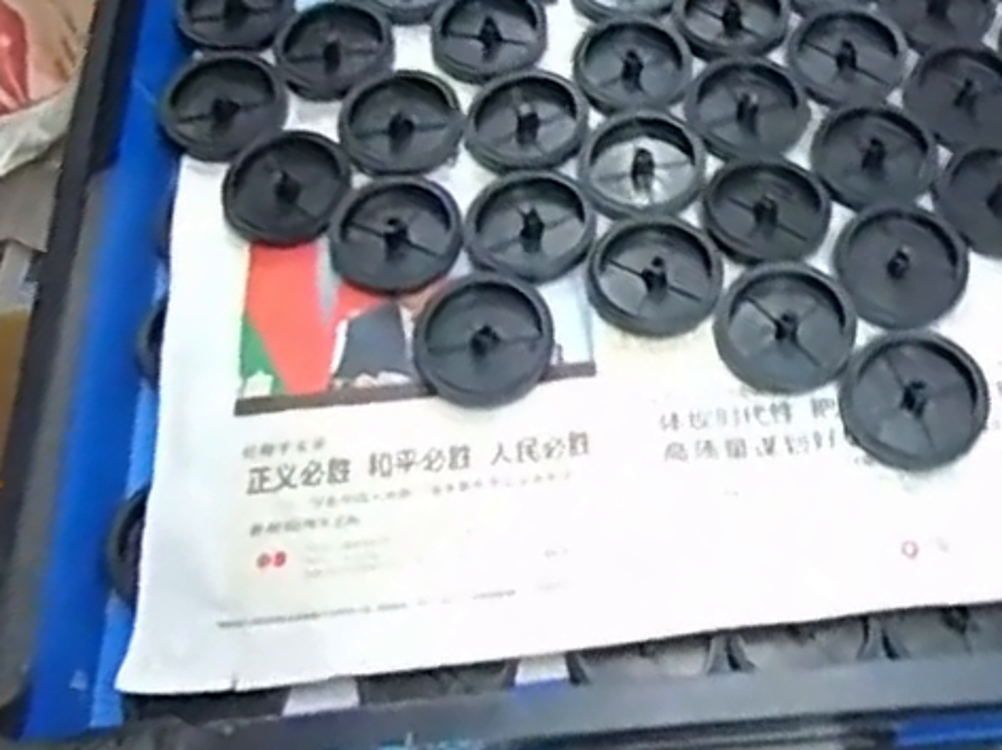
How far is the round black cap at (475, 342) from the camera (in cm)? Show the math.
Edges: (411, 344), (555, 344)
Real span ≈ 5.6 cm
Span in pixels = 555 - 411 = 144 px
Focal length ≈ 1240 px
Depth = focal length × real span / span in pixels = 1240 × 5.6 / 144 = 48.2 cm
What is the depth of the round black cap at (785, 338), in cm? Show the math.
Edges: (713, 331), (856, 331)
Real span ≈ 5.5 cm
Span in pixels = 856 - 713 = 143 px
Depth = focal length × real span / span in pixels = 1240 × 5.5 / 143 = 47.7 cm
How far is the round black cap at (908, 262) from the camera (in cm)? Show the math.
Edges: (834, 267), (968, 267)
Real span ≈ 5.4 cm
Span in pixels = 968 - 834 = 134 px
Depth = focal length × real span / span in pixels = 1240 × 5.4 / 134 = 50.0 cm
